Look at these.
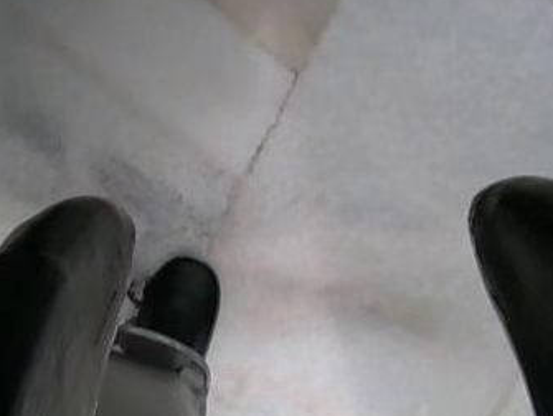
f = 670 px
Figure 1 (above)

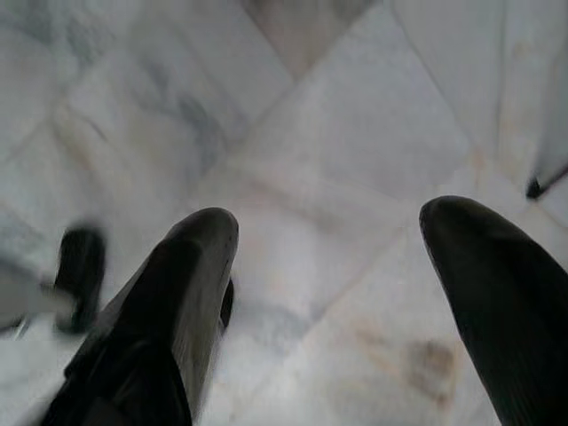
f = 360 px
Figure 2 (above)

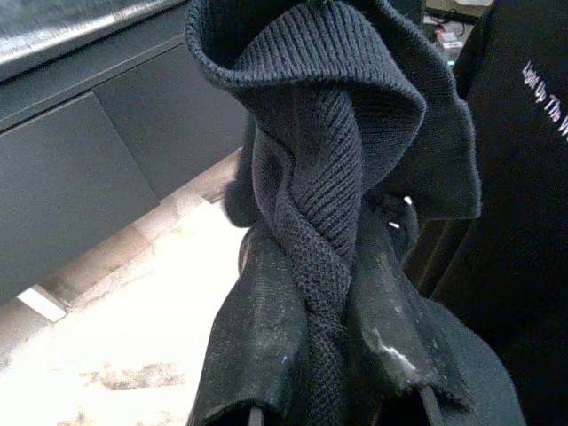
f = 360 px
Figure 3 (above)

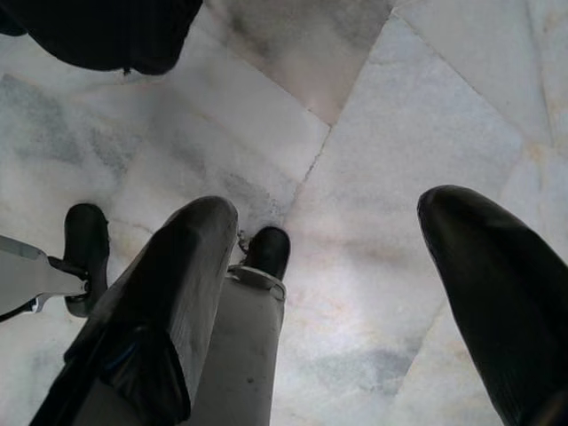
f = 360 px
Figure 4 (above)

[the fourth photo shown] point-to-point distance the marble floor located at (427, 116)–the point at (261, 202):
31.0 centimeters
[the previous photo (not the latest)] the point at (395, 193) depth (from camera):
12.8 centimeters
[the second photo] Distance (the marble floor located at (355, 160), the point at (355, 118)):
7.2 centimeters
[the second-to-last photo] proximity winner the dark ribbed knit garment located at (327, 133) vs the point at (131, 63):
the dark ribbed knit garment located at (327, 133)
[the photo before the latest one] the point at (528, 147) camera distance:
29.2 centimeters
